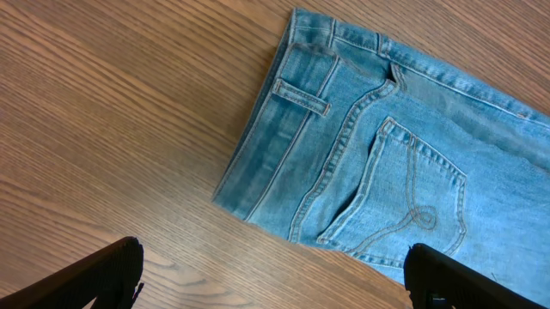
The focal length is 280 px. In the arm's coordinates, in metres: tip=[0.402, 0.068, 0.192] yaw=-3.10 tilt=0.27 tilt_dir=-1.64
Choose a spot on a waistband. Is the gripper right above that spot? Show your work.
Waistband: pixel (267, 147)
Going straight down, the gripper lands at: (270, 164)
Error right in the picture: about -0.002 m
Error up in the picture: about 0.014 m
Picture right, in the arm's axes = (cos(yaw), sin(yaw)) = (cos(-3.10), sin(-3.10)) = (-0.999, -0.042)
Picture up, in the arm's axes = (-sin(yaw), cos(yaw)) = (0.042, -0.999)
Move = error right * picture right + error up * picture up = -0.002 * (-0.999, -0.042) + 0.014 * (0.042, -0.999) = (0.003, -0.014) m
Target = tip + move = (0.402, 0.068) + (0.003, -0.014) = (0.405, 0.054) m
Length of the move = sqrt(0.003^2 + (-0.014)^2) = 0.014 m
Lined up (within 0.02 m)? 0.014 < 0.02, so yes
